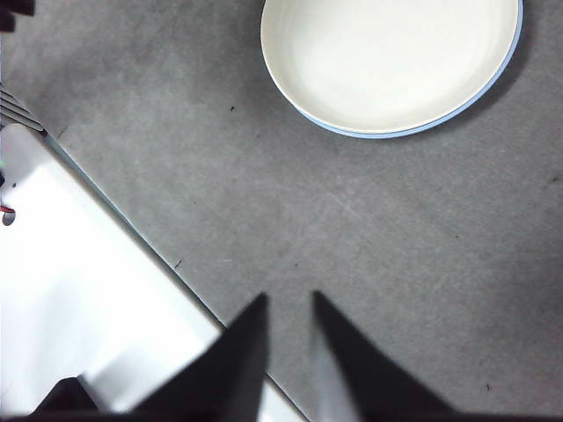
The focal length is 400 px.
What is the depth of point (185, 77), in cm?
41.3
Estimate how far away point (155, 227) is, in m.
0.38
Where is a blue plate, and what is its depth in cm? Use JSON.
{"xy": [494, 81], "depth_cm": 29.0}
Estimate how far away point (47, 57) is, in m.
0.48
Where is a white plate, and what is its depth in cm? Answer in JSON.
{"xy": [387, 57], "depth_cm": 34.1}
